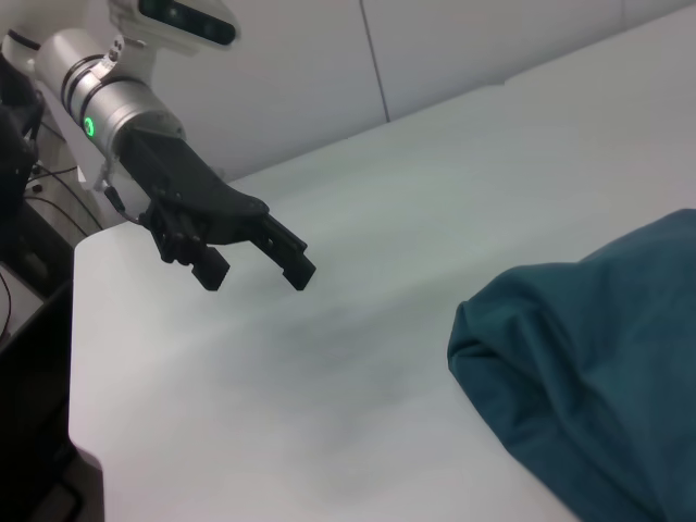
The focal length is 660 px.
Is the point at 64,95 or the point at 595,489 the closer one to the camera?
the point at 595,489

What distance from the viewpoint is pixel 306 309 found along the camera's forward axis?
555 mm

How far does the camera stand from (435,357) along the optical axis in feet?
1.515

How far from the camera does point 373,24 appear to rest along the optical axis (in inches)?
32.81

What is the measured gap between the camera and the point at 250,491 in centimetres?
40.2

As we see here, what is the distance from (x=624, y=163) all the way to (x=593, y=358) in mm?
284

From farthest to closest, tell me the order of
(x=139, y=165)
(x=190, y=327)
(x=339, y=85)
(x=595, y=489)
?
(x=339, y=85) → (x=190, y=327) → (x=139, y=165) → (x=595, y=489)

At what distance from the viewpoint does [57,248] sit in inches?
72.69

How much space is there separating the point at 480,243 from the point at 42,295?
61.12 inches

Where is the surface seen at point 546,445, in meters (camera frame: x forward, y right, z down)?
(0.370, 0.107, 0.101)

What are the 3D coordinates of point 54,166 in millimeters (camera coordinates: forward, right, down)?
(1833, -825, -267)

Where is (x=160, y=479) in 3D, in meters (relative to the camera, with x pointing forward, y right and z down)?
(0.429, -0.125, 0.139)

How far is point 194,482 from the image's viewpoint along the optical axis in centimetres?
41.9

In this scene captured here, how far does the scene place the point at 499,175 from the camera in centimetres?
67.0

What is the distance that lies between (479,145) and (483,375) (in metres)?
0.386

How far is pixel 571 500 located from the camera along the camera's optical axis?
337 millimetres

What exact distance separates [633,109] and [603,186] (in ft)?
0.564

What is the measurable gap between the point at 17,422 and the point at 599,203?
599mm

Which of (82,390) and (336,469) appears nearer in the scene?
(336,469)

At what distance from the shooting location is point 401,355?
0.472 m

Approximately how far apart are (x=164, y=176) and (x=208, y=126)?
470 millimetres

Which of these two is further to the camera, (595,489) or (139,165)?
(139,165)

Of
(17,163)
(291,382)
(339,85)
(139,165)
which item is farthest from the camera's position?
(17,163)
